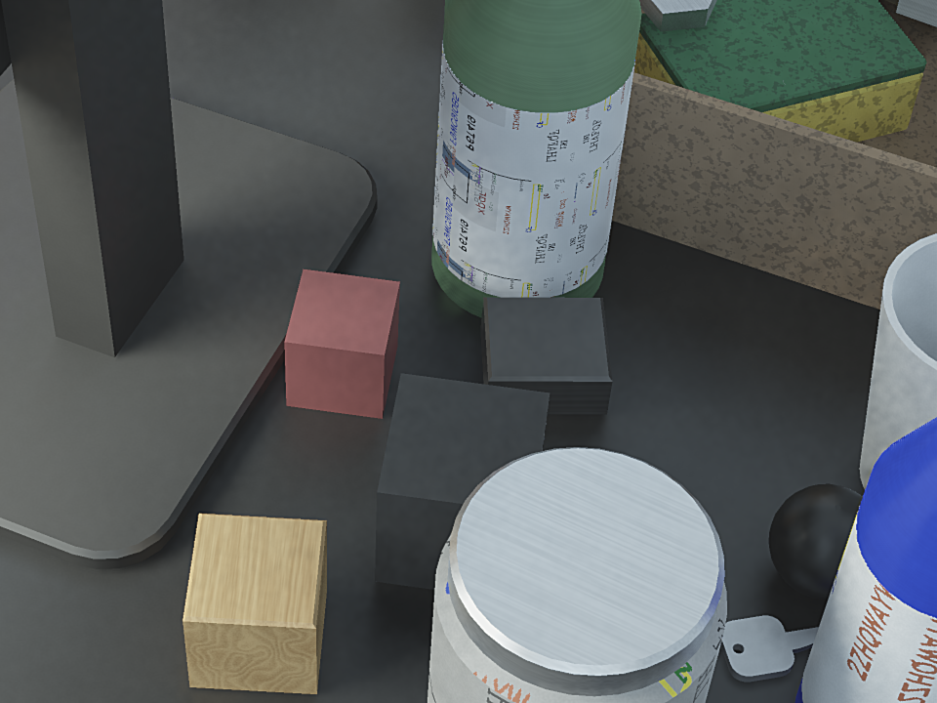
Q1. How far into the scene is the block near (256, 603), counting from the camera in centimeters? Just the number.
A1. 63.4

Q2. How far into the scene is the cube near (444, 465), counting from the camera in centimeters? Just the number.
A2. 66.2

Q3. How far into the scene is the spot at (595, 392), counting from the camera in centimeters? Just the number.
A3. 73.5

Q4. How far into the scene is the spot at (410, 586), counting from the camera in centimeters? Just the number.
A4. 69.2

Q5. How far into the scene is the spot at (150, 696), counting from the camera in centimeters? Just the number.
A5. 65.8

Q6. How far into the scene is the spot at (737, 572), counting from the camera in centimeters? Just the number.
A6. 70.3

